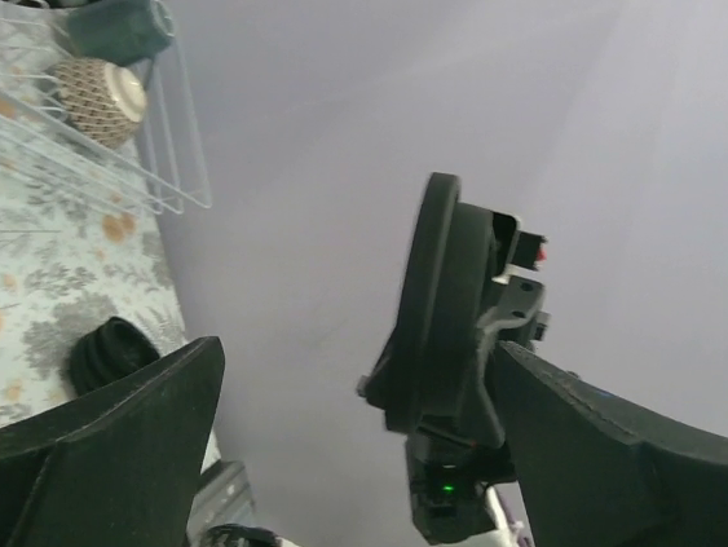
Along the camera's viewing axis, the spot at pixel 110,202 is 66.6cm out.
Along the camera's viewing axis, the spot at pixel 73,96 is 59.1cm out.
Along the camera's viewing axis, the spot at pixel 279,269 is 78.5cm out.
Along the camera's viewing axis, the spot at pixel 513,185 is 72.4cm out.
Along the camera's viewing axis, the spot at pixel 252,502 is 79.7cm out.
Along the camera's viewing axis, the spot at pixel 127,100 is 62.2cm out.
